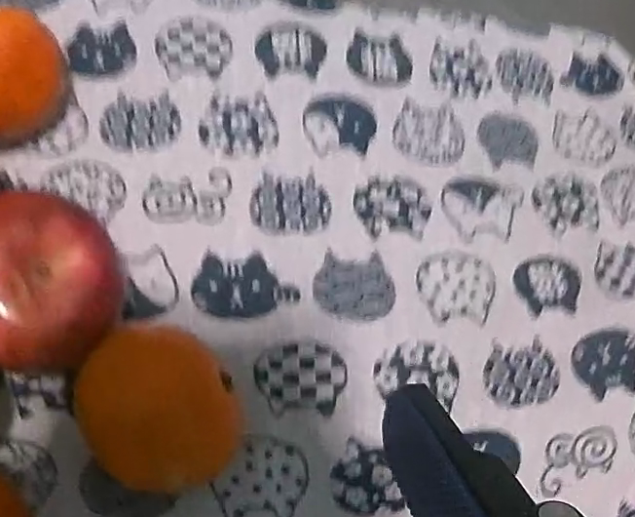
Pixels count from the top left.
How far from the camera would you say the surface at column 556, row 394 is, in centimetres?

27.3

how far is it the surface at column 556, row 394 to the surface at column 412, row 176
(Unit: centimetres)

13.4

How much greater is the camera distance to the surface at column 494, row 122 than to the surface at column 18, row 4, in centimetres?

4.9

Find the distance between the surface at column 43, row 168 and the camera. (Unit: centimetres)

27.2

